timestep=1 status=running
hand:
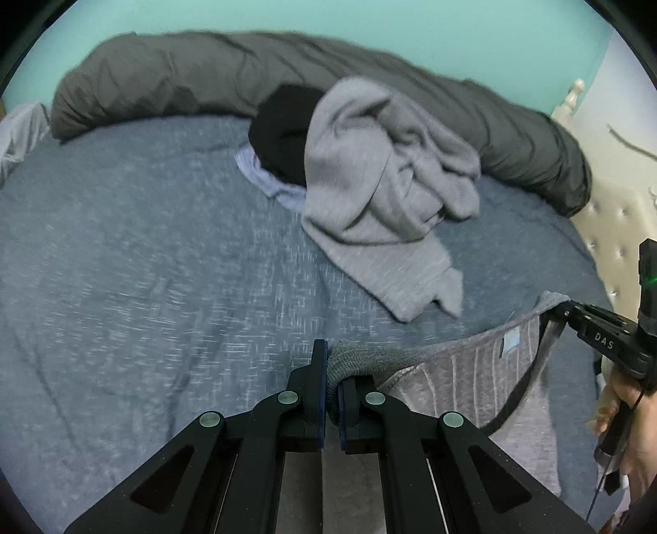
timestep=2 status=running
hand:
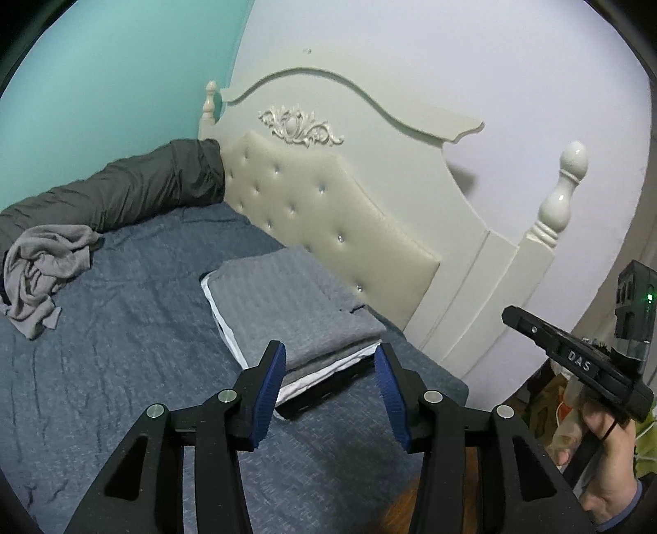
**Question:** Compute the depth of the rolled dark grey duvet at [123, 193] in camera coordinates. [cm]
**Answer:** 69.9

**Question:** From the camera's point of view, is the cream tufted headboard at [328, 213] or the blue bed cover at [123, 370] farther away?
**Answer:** cream tufted headboard

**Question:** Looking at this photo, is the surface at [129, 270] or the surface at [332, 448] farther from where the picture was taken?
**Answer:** surface at [129, 270]

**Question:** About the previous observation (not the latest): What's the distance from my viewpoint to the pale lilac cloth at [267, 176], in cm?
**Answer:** 34.2

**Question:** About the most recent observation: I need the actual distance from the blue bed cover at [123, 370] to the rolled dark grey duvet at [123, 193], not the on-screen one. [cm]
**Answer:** 70.5

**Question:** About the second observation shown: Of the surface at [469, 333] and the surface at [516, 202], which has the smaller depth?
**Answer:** surface at [516, 202]

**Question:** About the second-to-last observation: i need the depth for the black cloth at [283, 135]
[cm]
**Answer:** 32.7

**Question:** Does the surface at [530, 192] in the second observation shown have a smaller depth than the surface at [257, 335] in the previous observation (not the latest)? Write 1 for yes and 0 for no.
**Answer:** 0

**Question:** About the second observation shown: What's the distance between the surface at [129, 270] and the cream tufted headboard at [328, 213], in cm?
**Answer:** 63.8

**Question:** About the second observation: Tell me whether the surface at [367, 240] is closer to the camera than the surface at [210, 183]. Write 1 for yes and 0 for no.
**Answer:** 1

